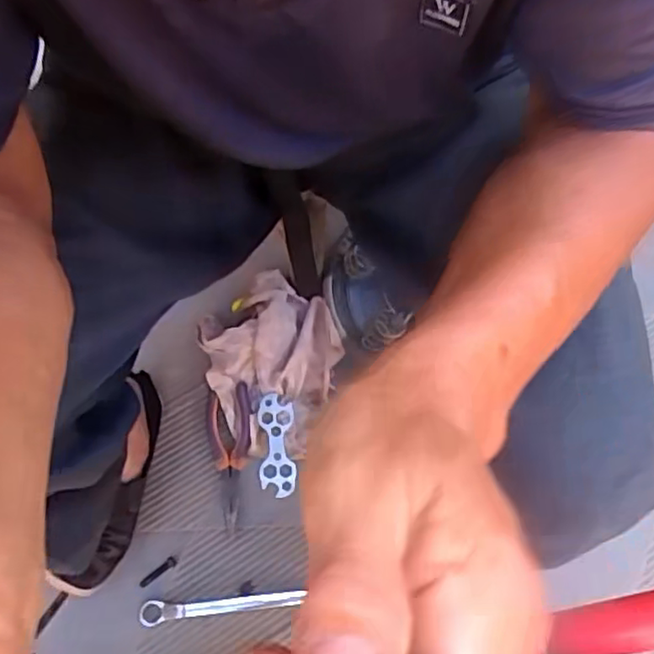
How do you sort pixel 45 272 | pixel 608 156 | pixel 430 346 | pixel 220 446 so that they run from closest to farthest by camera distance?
pixel 430 346 → pixel 45 272 → pixel 608 156 → pixel 220 446

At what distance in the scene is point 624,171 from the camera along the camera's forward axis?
0.293 m

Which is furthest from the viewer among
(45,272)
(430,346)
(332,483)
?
(45,272)

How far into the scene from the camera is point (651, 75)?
0.274 m

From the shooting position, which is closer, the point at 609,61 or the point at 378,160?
the point at 609,61

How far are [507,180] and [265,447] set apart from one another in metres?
0.561

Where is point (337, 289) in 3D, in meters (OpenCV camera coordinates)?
(0.014, -0.048, 0.815)

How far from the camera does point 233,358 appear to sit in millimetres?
783

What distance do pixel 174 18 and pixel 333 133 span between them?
5.90 inches

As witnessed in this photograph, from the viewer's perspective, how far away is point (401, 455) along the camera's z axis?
0.162m

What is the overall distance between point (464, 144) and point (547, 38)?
135mm

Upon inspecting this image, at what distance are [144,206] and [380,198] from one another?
0.174 m

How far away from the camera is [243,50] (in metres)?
0.314

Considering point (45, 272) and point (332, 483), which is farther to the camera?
point (45, 272)

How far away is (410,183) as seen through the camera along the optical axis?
0.455 meters

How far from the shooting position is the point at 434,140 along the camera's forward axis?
17.51 inches

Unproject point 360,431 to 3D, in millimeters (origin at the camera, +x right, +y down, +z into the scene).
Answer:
(9, 28, 170)

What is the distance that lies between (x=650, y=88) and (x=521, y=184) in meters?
0.065

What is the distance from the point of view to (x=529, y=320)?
23.6cm

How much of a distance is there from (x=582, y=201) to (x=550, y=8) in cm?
8.0

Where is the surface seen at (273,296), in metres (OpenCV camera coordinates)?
(-0.065, -0.037, 0.783)

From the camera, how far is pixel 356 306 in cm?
81.2
